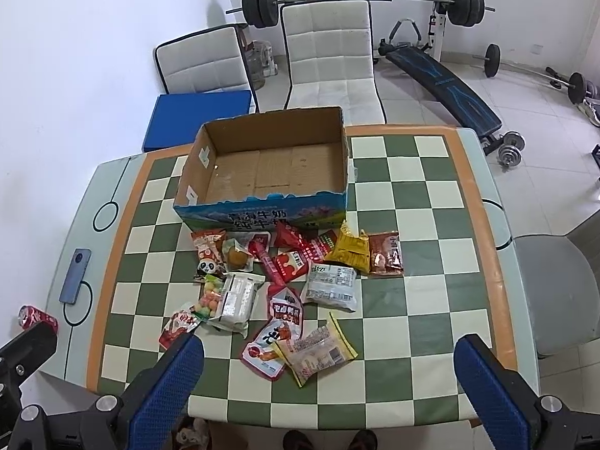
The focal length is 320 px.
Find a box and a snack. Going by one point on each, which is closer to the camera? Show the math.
Box: at (252, 171), depth: about 68.0 cm
Snack: at (325, 348), depth: about 47.4 cm
Comparison: 47.4 < 68.0
Closer: snack
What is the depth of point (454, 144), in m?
0.693
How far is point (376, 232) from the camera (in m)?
0.599
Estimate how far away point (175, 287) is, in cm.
57.7
